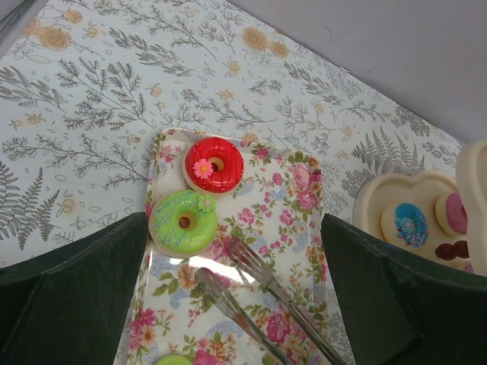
Q: From the camera's view, which side of the gripper, left or right, is the same side the green donut at (183, 222) is on?
A: Left.
Q: If the image gets a direction arrow showing which way the gripper must move to reach the green donut at (183, 222), does it point right or left?
A: Left.
